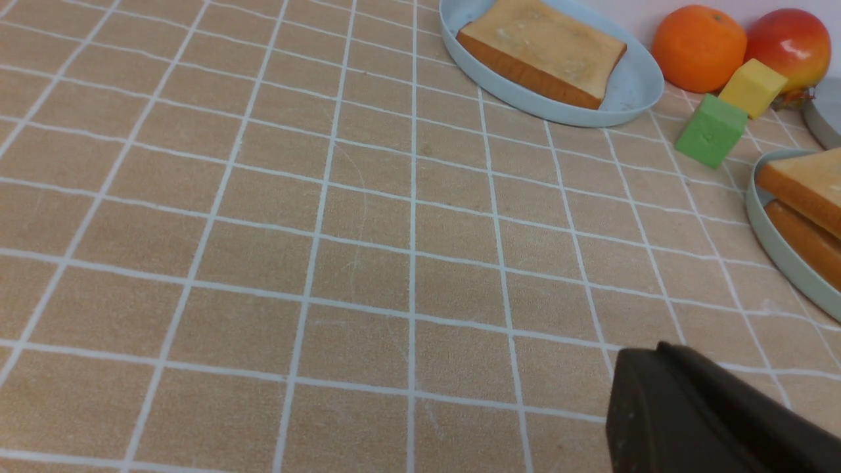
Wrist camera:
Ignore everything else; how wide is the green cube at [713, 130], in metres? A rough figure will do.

0.04m or so.

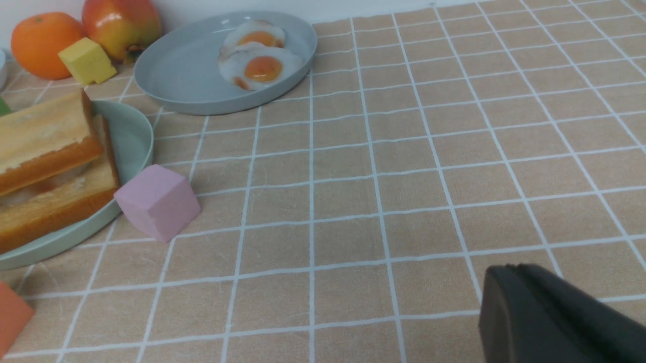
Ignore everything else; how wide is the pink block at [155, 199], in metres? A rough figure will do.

0.05m or so.

